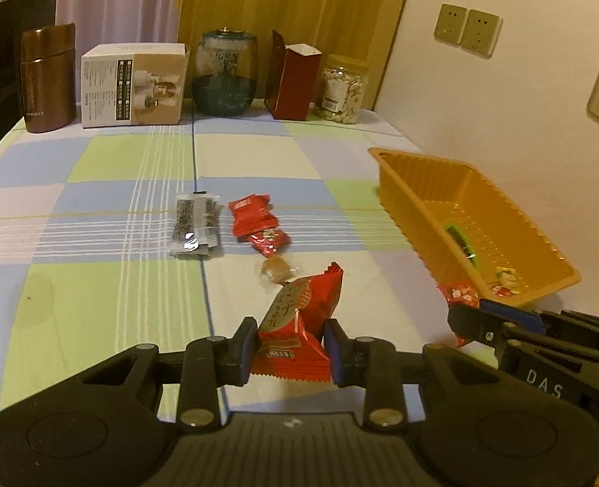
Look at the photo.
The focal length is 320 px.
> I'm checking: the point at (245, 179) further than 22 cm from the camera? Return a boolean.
true
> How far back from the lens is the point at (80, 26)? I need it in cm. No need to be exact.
93
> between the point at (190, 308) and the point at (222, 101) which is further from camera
point at (222, 101)
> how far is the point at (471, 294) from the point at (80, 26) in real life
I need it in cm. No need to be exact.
164
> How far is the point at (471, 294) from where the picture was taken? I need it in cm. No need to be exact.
20
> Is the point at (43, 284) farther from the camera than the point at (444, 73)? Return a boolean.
false
